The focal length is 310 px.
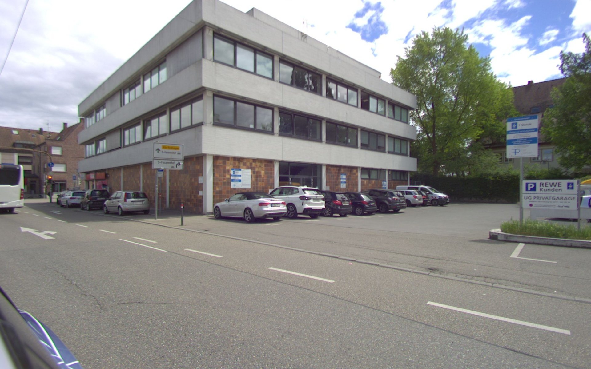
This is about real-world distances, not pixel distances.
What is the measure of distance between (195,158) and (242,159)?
9.26 ft

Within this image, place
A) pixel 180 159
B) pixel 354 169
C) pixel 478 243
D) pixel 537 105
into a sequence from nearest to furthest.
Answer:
pixel 478 243 → pixel 180 159 → pixel 354 169 → pixel 537 105

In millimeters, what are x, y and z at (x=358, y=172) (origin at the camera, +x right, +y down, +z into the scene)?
(6310, -1016, 28787)

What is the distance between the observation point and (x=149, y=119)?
81.1 ft

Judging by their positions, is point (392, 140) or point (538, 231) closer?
point (538, 231)

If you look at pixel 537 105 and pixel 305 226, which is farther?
pixel 537 105

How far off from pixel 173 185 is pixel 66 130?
54498 mm

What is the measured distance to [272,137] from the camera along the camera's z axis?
2060cm

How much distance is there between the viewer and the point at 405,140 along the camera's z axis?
35.9 m

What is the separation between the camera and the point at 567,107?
93.7ft

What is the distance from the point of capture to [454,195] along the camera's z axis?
36957mm

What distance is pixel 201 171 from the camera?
1809 cm

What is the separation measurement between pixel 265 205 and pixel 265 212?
34 cm

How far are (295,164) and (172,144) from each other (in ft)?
30.8

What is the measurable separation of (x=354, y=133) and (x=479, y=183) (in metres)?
17.1

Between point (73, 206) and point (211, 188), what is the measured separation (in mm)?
15759

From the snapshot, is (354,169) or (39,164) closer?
(354,169)

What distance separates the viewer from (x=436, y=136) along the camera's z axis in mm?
43102

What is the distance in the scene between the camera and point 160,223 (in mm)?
14476

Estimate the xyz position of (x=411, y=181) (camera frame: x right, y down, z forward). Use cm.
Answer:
(1570, -22, 3993)

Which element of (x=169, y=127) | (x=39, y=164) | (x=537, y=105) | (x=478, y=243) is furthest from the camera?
(x=39, y=164)

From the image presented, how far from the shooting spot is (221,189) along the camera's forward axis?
18389 millimetres

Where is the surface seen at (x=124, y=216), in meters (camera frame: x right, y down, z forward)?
(-9.78, 1.91, 18.04)
